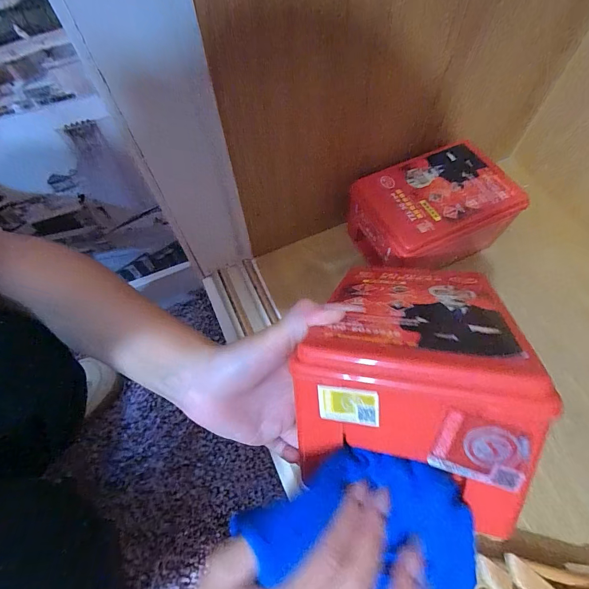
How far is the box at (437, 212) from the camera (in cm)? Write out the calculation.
Edge pixels: (354, 241), (515, 182)
Physical span: about 24.5 cm
Span in the image = sqrt((515 - 354)^2 + (241 - 182)^2) = 171 px
Focal length: about 340 px
Distance = focal length * physical span / span in the image = 340 * 24.5 / 171 = 48.7 cm
